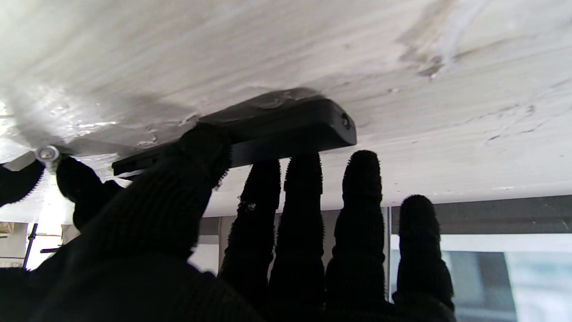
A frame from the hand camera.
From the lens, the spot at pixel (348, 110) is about 101mm away.
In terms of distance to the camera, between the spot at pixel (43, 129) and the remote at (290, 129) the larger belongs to the spot at pixel (43, 129).
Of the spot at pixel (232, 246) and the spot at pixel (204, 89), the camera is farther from the spot at pixel (232, 246).
